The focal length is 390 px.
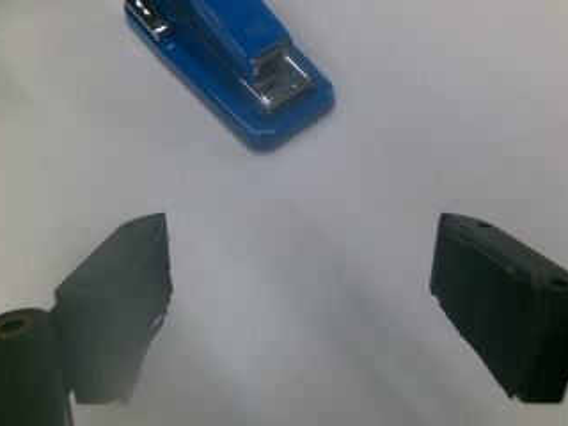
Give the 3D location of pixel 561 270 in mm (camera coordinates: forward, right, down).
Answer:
(71, 49, 10)

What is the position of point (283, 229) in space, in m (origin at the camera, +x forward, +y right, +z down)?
(0.163, -0.001, 0.007)

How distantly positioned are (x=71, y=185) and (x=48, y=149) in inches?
1.04

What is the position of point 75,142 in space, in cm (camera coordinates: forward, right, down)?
(18.7, -10.4, -3.5)

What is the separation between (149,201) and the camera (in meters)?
0.172

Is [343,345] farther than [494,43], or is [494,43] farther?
[494,43]

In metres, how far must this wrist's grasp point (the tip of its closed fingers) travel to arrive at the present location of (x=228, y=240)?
0.057

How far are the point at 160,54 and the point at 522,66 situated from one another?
0.181 m

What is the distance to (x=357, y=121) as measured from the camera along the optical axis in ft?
0.601

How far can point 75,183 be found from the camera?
0.177 m

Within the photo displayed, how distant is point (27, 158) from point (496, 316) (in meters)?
0.205

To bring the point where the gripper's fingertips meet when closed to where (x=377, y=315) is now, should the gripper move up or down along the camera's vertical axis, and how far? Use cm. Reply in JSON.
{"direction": "down", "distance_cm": 3.2}

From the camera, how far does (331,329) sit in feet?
0.479

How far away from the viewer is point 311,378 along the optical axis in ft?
0.458

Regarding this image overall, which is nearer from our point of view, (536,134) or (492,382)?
(492,382)

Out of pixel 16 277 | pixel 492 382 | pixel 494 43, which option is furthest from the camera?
pixel 494 43

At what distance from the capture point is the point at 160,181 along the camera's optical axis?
0.575 feet

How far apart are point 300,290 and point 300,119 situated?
7.6 centimetres

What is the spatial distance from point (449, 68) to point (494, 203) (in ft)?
0.242

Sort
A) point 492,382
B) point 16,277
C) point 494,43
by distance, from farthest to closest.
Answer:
point 494,43, point 16,277, point 492,382

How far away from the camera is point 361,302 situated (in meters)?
0.150

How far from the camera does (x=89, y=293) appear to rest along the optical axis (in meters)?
0.063

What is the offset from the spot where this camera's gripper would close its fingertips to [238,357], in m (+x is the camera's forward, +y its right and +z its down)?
(0.031, -0.021, 0.048)

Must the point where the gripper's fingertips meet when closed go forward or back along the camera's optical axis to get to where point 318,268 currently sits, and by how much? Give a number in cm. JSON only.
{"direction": "forward", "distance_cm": 4.3}

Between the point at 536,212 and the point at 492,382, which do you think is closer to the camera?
the point at 492,382

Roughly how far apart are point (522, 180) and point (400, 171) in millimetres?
51

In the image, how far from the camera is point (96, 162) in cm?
18.1
